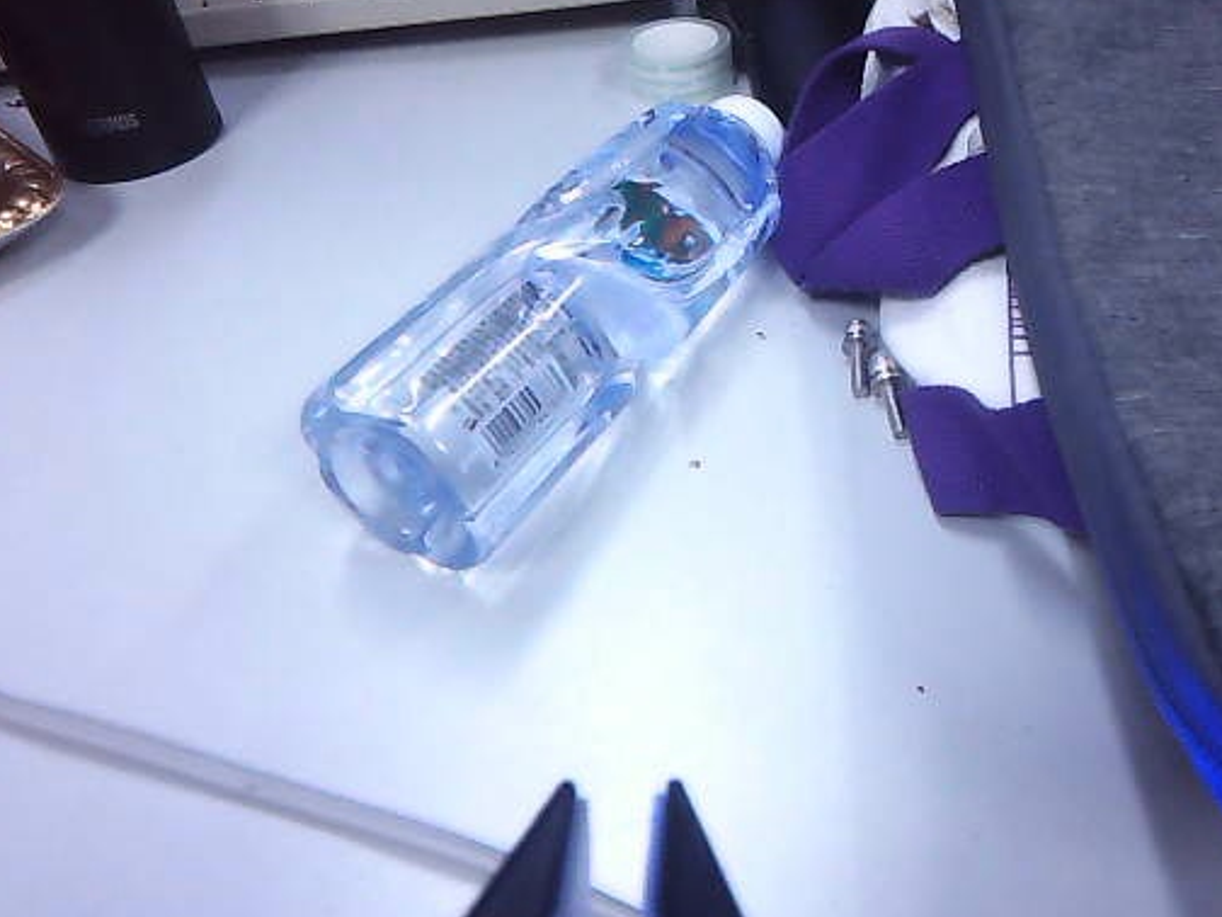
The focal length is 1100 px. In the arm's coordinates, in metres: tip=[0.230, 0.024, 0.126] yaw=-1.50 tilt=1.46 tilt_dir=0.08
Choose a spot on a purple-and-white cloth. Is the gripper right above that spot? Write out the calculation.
Purple-and-white cloth: at (903, 209)
Where the gripper would land: below the image
Gap right in the image ≈ 0.049 m
Gap up in the image ≈ 0.215 m
Image right, in the arm's axes = (cos(yaw), sin(yaw)) = (cos(-1.50), sin(-1.50)) = (0.071, -0.997)
Image up, in the arm's axes = (-sin(yaw), cos(yaw)) = (0.997, 0.071)
Move = gap right × image right + gap up × image up = 0.049 × (0.071, -0.997) + 0.215 × (0.997, 0.071) = (0.218, -0.034) m
New position = tip + move = (0.230, 0.024) + (0.218, -0.034) = (0.448, -0.010) m
Length of the move = √(0.218² + (-0.034)²) = 0.221 m
Lined up (within 0.02 m)? 0.221 ≥ 0.02, so no
